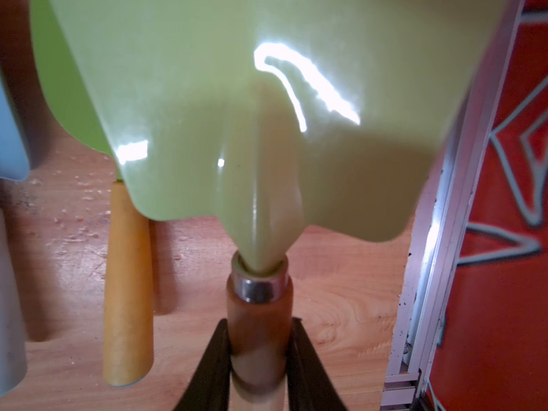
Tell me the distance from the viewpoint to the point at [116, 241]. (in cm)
11.7 centimetres
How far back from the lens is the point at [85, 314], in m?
0.149 metres
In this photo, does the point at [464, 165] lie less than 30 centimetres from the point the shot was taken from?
Yes
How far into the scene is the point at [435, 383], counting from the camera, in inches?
10.5 inches
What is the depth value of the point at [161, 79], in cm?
4.8 centimetres
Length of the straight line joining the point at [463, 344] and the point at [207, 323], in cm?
25.0 centimetres
